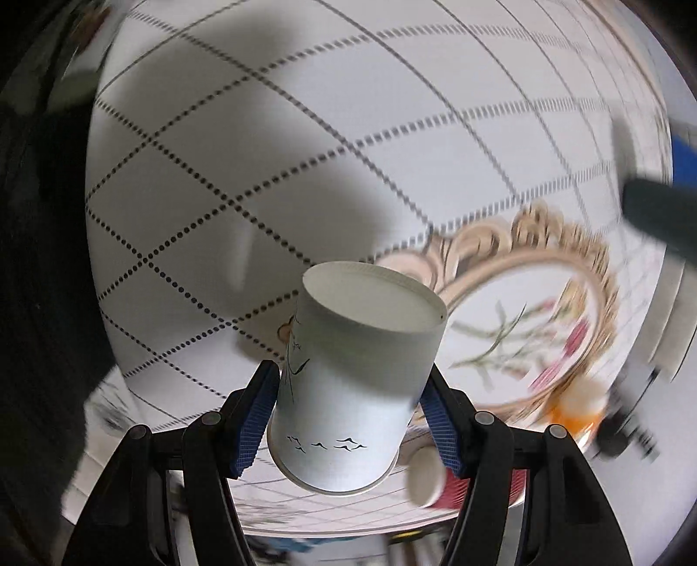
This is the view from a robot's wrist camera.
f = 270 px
Q1. What distance separates the spot at (298, 68) from the camera?
A1. 9.4 cm

Q2. How much further away from here is the spot at (262, 485) than the spot at (265, 268)?
A2. 9.0 cm

Q3. How far does the spot at (277, 485) lie from the point of view of this shot?
A3. 22.6 cm

Q4. Which is the closer of the two, the spot at (181, 157) or the spot at (501, 433)?
A4. the spot at (501, 433)

